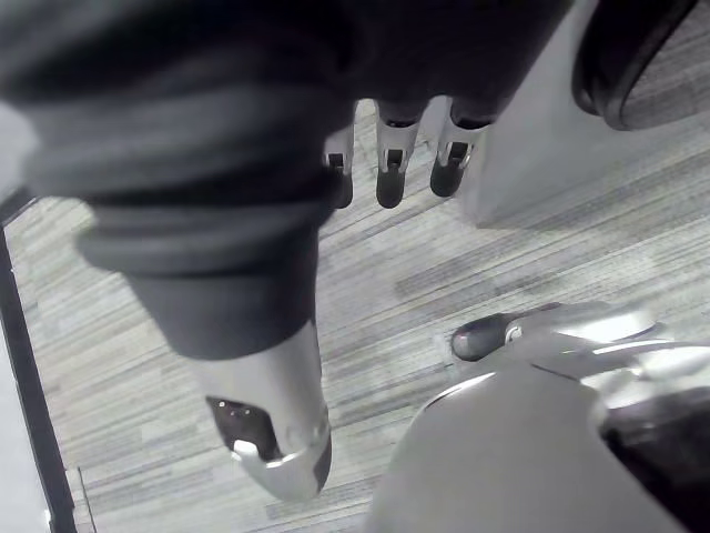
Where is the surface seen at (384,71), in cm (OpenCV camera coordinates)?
(0.7, -3.7, 6.0)

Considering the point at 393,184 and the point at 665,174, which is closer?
the point at 393,184

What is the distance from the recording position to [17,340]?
2.890ft

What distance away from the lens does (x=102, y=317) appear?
2.795ft

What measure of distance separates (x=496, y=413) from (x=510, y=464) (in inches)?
1.55

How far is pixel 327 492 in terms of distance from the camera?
25.18 inches

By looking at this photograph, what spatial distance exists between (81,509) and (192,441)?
0.417 metres

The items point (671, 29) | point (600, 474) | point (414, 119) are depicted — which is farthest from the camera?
point (671, 29)

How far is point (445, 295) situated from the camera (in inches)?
23.34

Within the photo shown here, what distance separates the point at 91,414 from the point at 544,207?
111.8 cm

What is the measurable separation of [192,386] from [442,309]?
57.0 centimetres

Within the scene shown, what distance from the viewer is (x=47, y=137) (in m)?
0.043

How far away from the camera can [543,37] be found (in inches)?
2.62

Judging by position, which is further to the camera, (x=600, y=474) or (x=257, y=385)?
(x=600, y=474)

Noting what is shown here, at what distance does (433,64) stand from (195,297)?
0.059 meters

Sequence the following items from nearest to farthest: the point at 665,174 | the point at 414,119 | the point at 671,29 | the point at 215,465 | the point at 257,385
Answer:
the point at 257,385 → the point at 414,119 → the point at 671,29 → the point at 665,174 → the point at 215,465

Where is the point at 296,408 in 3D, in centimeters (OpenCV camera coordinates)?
(-1.0, 2.6, 6.8)

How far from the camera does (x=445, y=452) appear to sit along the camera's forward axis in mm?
163

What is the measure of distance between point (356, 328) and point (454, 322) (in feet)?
0.584

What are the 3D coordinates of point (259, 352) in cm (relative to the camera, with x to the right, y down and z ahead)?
(-1.5, 1.3, 5.7)

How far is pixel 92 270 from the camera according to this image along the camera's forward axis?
871 mm

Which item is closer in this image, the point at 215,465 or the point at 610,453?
the point at 610,453

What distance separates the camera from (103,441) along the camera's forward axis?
2.720 ft
